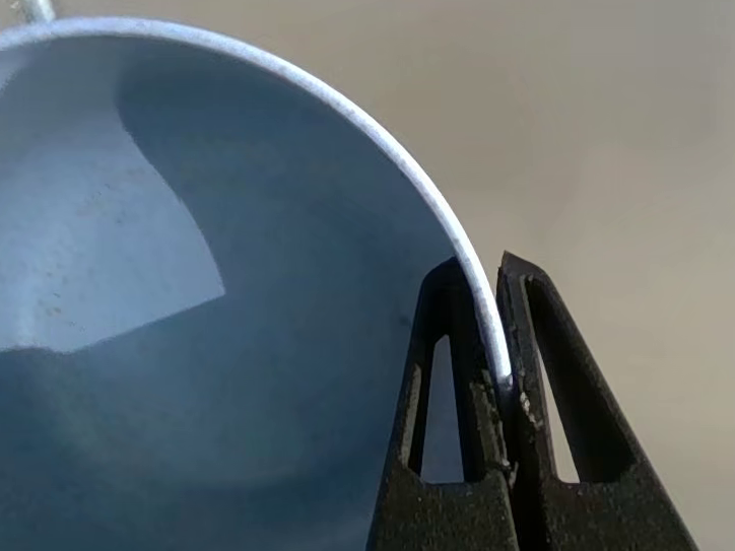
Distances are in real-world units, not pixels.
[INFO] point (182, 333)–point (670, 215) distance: 14.9cm.
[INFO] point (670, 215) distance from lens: 19.6cm.
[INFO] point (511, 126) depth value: 20.3cm.
